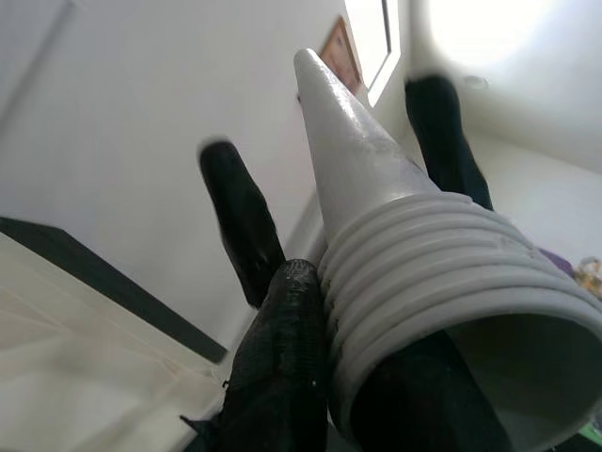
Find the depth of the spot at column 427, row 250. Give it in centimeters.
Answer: 6.2 cm.
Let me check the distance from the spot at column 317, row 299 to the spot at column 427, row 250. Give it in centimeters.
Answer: 2.2 cm.
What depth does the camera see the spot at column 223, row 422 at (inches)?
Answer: 2.4 in.
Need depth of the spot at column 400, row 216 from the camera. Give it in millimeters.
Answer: 69 mm.
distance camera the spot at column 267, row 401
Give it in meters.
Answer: 0.061 m.
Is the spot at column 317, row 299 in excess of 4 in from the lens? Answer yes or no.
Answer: No.
